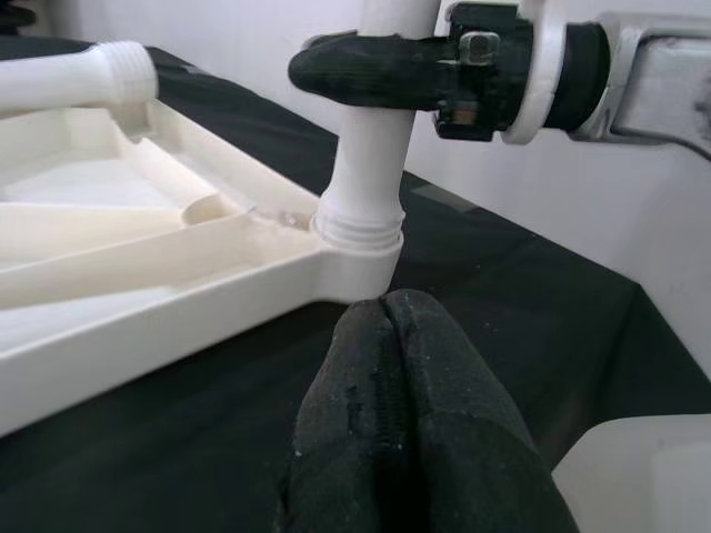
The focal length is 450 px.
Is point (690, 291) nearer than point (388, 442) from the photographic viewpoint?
No

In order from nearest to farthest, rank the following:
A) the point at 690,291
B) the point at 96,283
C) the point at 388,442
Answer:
the point at 388,442 → the point at 96,283 → the point at 690,291

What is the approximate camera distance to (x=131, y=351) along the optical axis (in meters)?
0.194

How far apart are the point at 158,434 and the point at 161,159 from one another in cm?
22.1

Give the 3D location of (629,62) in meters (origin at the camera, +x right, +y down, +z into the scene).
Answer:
(0.113, -0.086, 0.189)

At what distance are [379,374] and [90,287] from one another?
205 millimetres

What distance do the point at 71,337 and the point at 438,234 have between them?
0.287m

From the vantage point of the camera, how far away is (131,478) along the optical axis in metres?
0.171

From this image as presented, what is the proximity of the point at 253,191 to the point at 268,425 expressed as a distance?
0.652 feet

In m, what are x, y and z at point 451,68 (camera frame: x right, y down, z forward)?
(0.038, -0.083, 0.187)

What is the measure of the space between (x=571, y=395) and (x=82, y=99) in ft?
1.375

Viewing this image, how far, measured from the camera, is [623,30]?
0.183 metres

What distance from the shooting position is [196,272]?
0.259 metres

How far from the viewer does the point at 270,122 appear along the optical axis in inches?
22.61

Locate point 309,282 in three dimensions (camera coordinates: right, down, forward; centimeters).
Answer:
(-2.9, 0.9, 25.5)

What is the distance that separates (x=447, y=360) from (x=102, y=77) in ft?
1.324

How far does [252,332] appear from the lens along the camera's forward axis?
0.249m

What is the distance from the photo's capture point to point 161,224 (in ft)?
0.868

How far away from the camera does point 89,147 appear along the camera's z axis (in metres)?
0.368

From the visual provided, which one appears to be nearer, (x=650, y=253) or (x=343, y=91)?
(x=343, y=91)

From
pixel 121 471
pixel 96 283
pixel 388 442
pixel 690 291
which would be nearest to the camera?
pixel 388 442

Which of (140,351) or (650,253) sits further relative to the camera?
(650,253)

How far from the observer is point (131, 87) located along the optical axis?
14.88 inches
